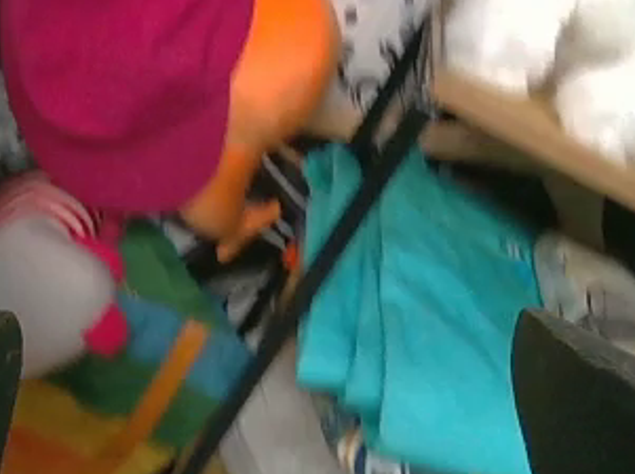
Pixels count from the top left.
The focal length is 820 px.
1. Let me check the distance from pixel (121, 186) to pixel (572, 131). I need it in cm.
In the real scene, pixel (121, 186) and pixel (572, 131) are separated by 30.7 cm, point to point.
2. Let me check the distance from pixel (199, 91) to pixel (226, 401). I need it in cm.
In the real scene, pixel (199, 91) and pixel (226, 401) are separated by 18.9 cm, point to point.
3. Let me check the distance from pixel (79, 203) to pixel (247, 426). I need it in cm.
In the real scene, pixel (79, 203) and pixel (247, 426) are separated by 21.0 cm, point to point.
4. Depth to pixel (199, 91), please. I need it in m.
The depth of pixel (199, 91) is 0.503 m.
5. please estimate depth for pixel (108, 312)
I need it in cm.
Pixel (108, 312) has a depth from the camera of 55.4 cm.
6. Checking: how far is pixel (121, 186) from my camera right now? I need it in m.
From the lens, pixel (121, 186) is about 0.557 m away.
